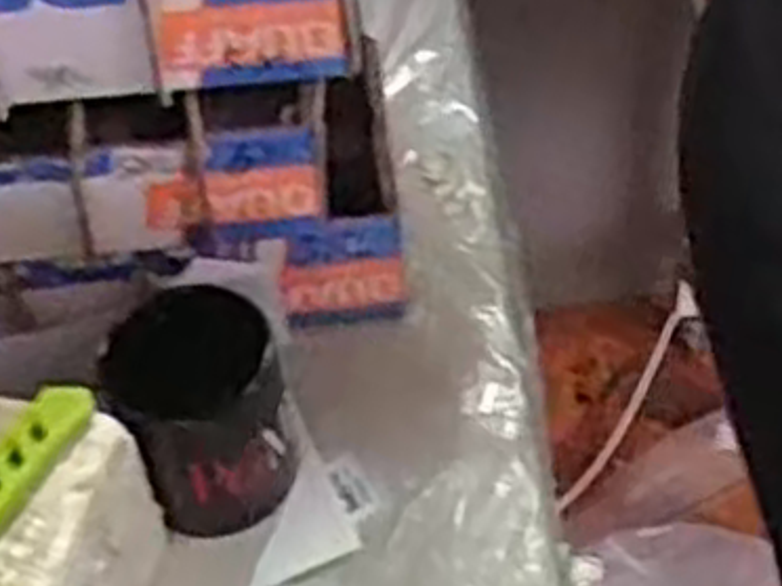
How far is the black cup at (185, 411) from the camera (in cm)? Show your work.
Edges: (196, 284), (196, 538)
True span ≈ 12.3 cm
Span in the image = 538 − 284 = 254 px
Focal length ≈ 1480 px
Distance = focal length × true span ÷ span in the image = 1480 × 12.3 ÷ 254 = 71.7 cm
